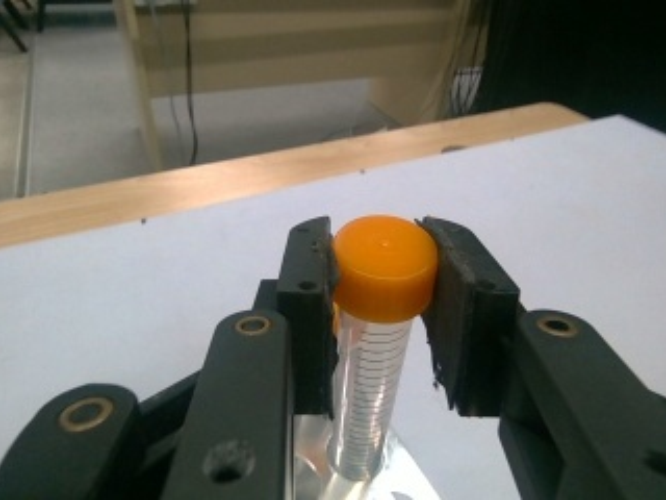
Report the depth value at the orange-capped tube @ column 373, row 313.
[A] 176 mm [B] 92 mm
[B]
Figure out the depth difference between the spot at pixel column 38, row 40 and the closer spot at pixel column 417, row 86
[A] 522 mm [B] 1016 mm [C] 137 mm [D] 268 mm
[B]
Give me the difference in range between the spot at pixel column 296, row 36 and the spot at pixel column 359, row 203, the first being farther.
[A] 746 mm [B] 1657 mm [C] 1111 mm
[C]
Say the depth of the spot at pixel column 277, row 121.
[A] 805 mm [B] 2061 mm [C] 1288 mm
[B]
The spot at pixel column 627, row 190: less than 300 mm from camera?
[A] Yes [B] No
[B]
